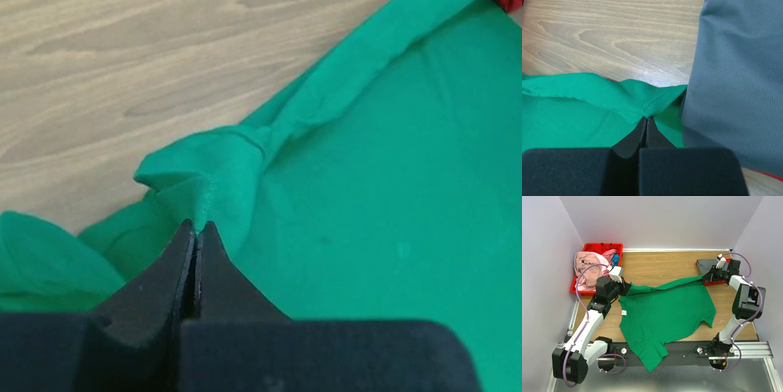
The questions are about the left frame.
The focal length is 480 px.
**Which one's further back, point (7, 105) or point (445, 237)?
(a) point (445, 237)
(b) point (7, 105)**
a

**How far off is point (226, 82) from whoever took this picture?
(a) 333.3 cm
(b) 163.6 cm
(c) 80.3 cm
(d) 39.4 cm**
d

**depth from camera for point (510, 154)
(a) 455.8 cm
(b) 100.3 cm
(c) 213.9 cm
(d) 47.1 cm**
d

**camera to point (196, 55) distance pls
(a) 39.2 cm
(b) 85.4 cm**
a

**depth of point (283, 198)
(a) 17.4 cm
(b) 37.3 cm**
b

**So how far away from us is point (476, 172) in this picture?
(a) 44.9 cm
(b) 65.5 cm
(c) 139.4 cm
(d) 95.6 cm**
a

